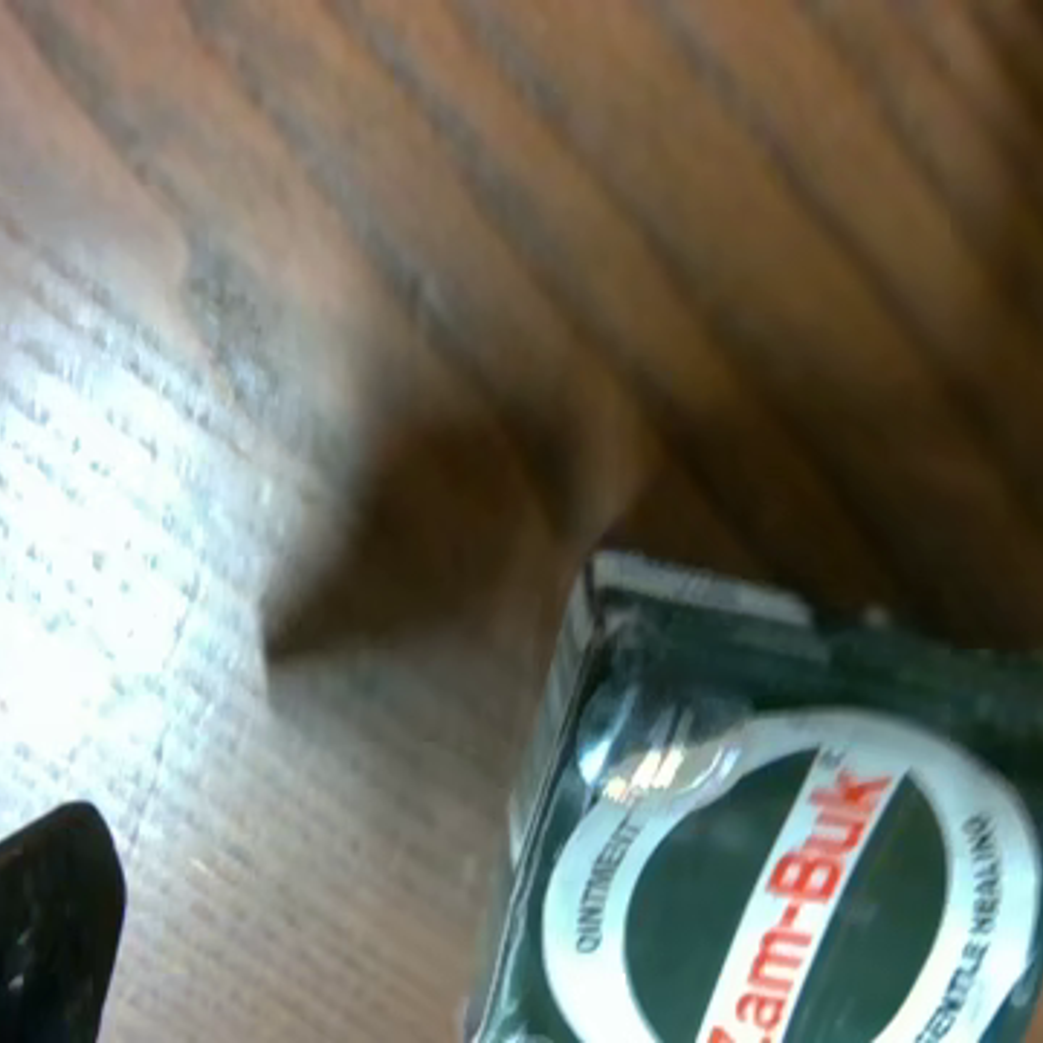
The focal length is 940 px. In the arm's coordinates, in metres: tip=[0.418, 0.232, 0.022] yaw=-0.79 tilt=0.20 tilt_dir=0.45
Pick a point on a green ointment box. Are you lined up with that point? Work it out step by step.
Green ointment box: pixel (795, 864)
Going straight down, the gripper lands at: (567, 841)
Gap right in the picture: about 0.024 m
Gap up in the picture: about -0.003 m
Picture right, in the arm's axes = (cos(yaw), sin(yaw)) = (cos(-0.79), sin(-0.79)) = (0.704, -0.710)
Picture up, in the arm's axes = (-sin(yaw), cos(yaw)) = (0.710, 0.704)
Move = gap right * picture right + gap up * picture up = 0.024 * (0.704, -0.710) + (-0.003) * (0.710, 0.704) = (0.015, -0.019) m
Goal = tip + move = (0.418, 0.232) + (0.015, -0.019) = (0.433, 0.213) m
Distance to move = sqrt(0.015^2 + (-0.019)^2) = 0.024 m
Lined up (within 0.02 m)? 0.024 >= 0.02, so no
